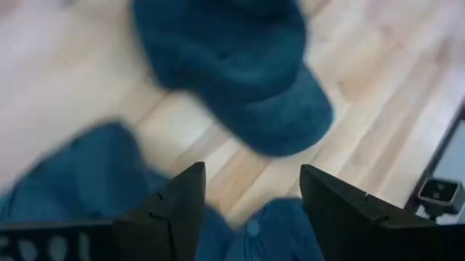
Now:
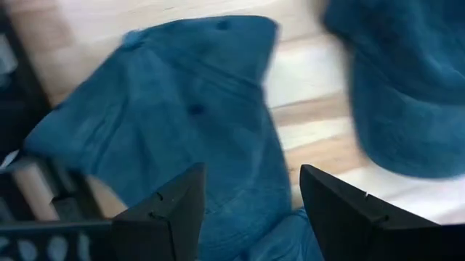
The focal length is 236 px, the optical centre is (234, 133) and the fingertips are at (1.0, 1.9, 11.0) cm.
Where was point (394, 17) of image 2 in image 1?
[199, 63]
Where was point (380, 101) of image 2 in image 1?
[239, 116]
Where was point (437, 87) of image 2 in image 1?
[260, 88]
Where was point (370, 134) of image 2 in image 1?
[255, 139]
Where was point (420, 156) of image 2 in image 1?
[290, 135]
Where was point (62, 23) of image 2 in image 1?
out of view
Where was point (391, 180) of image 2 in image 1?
[296, 160]
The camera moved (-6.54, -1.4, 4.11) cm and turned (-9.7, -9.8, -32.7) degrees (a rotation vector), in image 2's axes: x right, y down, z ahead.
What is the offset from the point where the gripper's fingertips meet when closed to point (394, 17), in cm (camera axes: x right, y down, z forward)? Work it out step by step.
Match in image 1: (199, 63)
Lens distortion: small
Without the rotation = (199, 63) rotated by (9.7, 9.8, 32.7) degrees = (295, 21)
Disparity in x = 295 − 394 = -99 px
Pixels from centre = 295 − 234 = 61 px
Depth = (focal length × move right − pixels from centre × move ahead) ÷ disparity = (236 × (-6.54) − 61 × 4.11) ÷ (-99) = (-1543.44 − 250.71) ÷ (-99) = -1794.15 ÷ (-99) = 18.1 cm
Right of the camera ≈ 12.4 cm
Down from the camera ≈ -9.1 cm
From the fingertips = (right, down, depth) − fingertips = (12.4, -9.1, 18.1) − (1.0, 1.9, 11.0) = (11.4, -11.0, 7.1) cm
Is that point where the fingertips would close? no
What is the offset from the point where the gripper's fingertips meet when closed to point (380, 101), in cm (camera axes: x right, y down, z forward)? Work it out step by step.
Match in image 1: (239, 116)
Lens distortion: small
Without the rotation = (239, 116) rotated by (9.7, 9.8, 32.7) degrees = (299, 94)
Disparity in x = 299 − 380 = -81 px
Pixels from centre = 299 − 234 = 65 px
Depth = (focal length × move right − pixels from centre × move ahead) ÷ disparity = (236 × (-6.54) − 65 × 4.11) ÷ (-81) = (-1543.44 − 267.15) ÷ (-81) = -1810.59 ÷ (-81) = 22.4 cm
Right of the camera = (x − centre x) × depth ÷ focal length = (380 − 234) × 22.4 ÷ 236 = 13.9 cm
Down from the camera = (y − centre y) × depth ÷ focal length = (101 − 133) × 22.4 ÷ 236 = -3.0 cm
From the fingertips = (right, down, depth) − fingertips = (13.9, -3.0, 22.4) − (1.0, 1.9, 11.0) = (12.9, -4.9, 11.4) cm
Is that point where the fingertips would close? no
